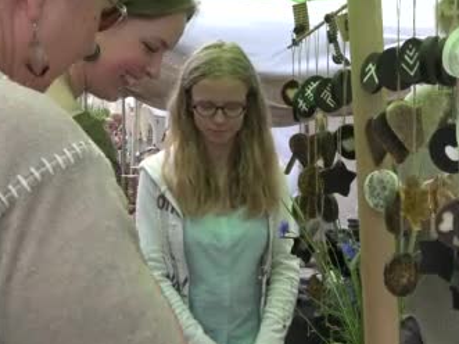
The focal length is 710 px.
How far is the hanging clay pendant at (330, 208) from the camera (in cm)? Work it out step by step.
Edges: (331, 194), (329, 222)
Physical size ≈ 5.8 cm
Size in the image = √((331 - 329)² + (222 - 194)²) = 28 px
Depth = focal length · physical size / size in the image = 710 · 5.8 / 28 = 147.1 cm
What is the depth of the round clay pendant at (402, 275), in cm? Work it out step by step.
Edges: (402, 252), (402, 297)
Physical size ≈ 6.2 cm
Size in the image = 297 - 252 = 45 px
Depth = focal length · physical size / size in the image = 710 · 6.2 / 45 = 97.8 cm
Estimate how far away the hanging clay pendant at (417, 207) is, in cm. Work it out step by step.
Edges: (415, 177), (415, 230)
Physical size ≈ 7.3 cm
Size in the image = 230 - 177 = 53 px
Depth = focal length · physical size / size in the image = 710 · 7.3 / 53 = 97.8 cm
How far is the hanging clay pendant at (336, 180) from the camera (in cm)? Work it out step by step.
Edges: (341, 160), (341, 195)
Physical size ≈ 6.8 cm
Size in the image = 195 - 160 = 35 px
Depth = focal length · physical size / size in the image = 710 · 6.8 / 35 = 137.9 cm
